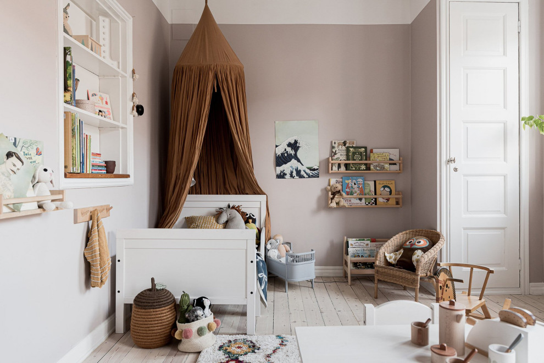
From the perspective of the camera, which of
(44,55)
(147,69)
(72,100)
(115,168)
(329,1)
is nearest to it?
(44,55)

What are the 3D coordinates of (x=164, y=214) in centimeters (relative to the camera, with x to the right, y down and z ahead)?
(-103, 31, 335)

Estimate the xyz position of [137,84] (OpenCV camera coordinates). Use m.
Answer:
(-1.13, -0.81, 2.96)

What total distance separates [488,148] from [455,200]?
58cm

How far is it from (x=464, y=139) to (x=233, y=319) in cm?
262

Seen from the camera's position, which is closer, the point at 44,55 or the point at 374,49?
the point at 44,55

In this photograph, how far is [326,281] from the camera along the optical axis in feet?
12.3

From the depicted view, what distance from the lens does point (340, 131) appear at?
391cm

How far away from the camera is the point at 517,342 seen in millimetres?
885

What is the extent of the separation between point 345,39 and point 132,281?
10.6 feet

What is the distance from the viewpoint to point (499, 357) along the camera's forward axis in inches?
33.4

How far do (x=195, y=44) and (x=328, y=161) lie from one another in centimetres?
182

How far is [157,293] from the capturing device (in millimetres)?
2277

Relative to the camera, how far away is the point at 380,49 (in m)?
3.90

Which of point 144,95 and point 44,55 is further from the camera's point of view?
point 144,95

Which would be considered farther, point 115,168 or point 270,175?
point 270,175

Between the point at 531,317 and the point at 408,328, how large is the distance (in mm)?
353

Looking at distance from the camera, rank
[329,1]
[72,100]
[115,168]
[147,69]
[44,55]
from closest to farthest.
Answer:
[44,55] → [72,100] → [115,168] → [147,69] → [329,1]

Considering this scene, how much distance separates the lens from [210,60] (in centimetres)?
330

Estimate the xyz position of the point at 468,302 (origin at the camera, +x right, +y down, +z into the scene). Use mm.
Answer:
(1314, 807, 2357)

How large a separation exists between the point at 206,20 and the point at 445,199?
2.82 meters

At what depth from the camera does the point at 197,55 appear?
10.9ft

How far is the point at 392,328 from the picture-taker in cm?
118
